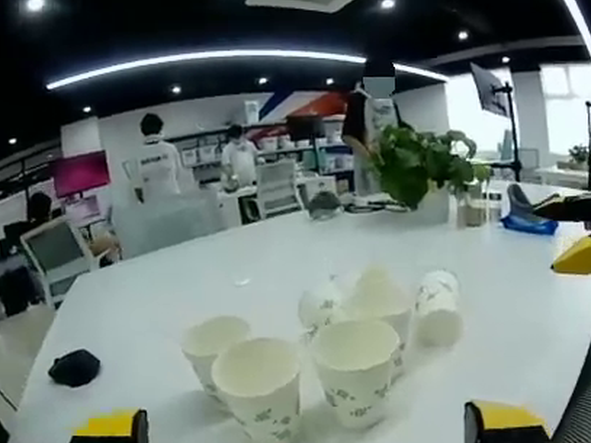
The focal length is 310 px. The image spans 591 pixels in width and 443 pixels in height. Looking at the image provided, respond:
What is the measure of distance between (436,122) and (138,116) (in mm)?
5362

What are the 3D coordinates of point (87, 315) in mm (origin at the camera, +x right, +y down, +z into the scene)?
(-488, 199, 573)

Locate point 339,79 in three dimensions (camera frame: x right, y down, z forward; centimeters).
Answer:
(84.8, -292.1, 575.3)

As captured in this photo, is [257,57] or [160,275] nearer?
[160,275]

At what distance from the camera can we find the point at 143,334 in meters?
0.462

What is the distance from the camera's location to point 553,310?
32.1cm

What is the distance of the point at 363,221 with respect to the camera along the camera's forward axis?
102.2cm

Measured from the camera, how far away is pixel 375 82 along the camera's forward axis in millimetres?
1622

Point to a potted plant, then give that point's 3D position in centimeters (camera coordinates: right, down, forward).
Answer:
[421,159], at (35.3, -18.6, 81.0)

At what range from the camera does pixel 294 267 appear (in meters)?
0.679

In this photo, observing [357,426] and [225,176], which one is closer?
[357,426]

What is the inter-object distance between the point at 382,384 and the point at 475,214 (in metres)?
0.760

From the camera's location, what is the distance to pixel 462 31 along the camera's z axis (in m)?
3.648

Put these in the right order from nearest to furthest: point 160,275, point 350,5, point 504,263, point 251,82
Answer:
point 504,263 → point 160,275 → point 350,5 → point 251,82

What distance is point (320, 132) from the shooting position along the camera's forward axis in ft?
14.316

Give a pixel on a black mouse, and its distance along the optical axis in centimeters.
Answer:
(74, 366), 32.4 centimeters

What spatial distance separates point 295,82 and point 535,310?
5990mm

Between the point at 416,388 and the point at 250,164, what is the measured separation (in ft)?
13.522

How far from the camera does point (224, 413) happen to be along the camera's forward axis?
269 millimetres
